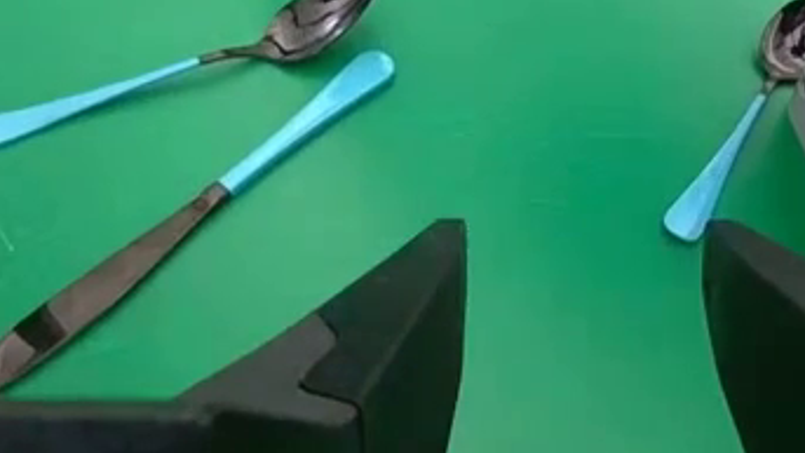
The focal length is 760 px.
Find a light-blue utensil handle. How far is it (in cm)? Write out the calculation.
Location: (367, 71)
Edges: (220, 183), (388, 58)
Span in pixels = sqrt((388 - 220)^2 + (183 - 58)^2) = 209 px
Actual span: about 9.9 cm
Depth = focal length * actual span / span in pixels = 760 * 9.9 / 209 = 36.0 cm
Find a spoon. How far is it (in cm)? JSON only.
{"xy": [310, 24], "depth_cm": 36.9}
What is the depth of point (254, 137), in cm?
34.5
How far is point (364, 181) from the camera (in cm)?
33.5
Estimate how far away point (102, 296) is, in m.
0.29
